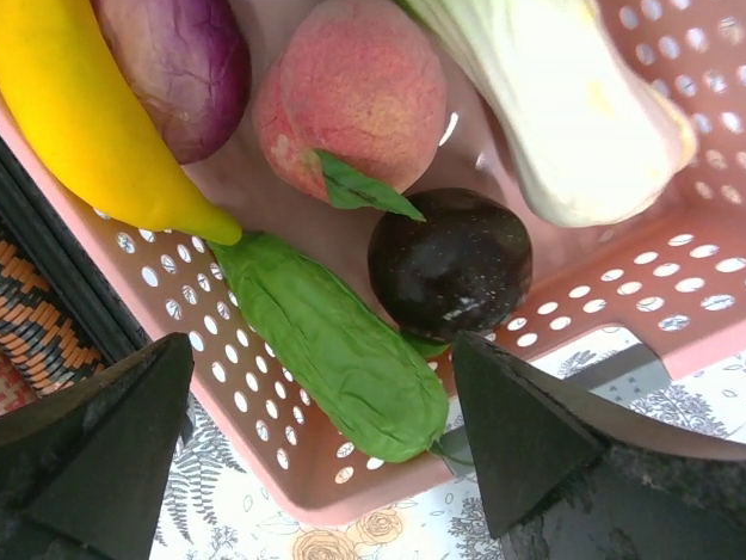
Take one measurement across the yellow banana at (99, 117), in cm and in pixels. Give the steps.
Physical span ≈ 3.6 cm
Opposite edges: (39, 158), (135, 95)
Span in pixels = √((135 - 39)² + (158 - 95)²) = 115 px
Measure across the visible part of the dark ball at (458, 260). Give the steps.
Physical span ≈ 6.3 cm
Opposite edges: (370, 283), (531, 243)
Span in pixels = √((531 - 370)² + (283 - 243)²) = 166 px
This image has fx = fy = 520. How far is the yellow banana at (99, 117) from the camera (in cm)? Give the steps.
Depth = focal length · physical span / span in pixels = 520 · 3.6 / 115 = 16.3 cm
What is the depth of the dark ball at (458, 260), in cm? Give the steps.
Depth = focal length · physical span / span in pixels = 520 · 6.3 / 166 = 19.7 cm
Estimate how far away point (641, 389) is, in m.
0.169
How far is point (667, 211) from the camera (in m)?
0.224
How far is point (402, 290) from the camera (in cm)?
19.9
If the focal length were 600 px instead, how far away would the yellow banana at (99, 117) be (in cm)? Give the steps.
Depth = focal length · physical span / span in pixels = 600 · 3.6 / 115 = 18.8 cm
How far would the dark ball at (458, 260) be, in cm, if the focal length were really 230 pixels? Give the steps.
Depth = focal length · physical span / span in pixels = 230 · 6.3 / 166 = 8.7 cm
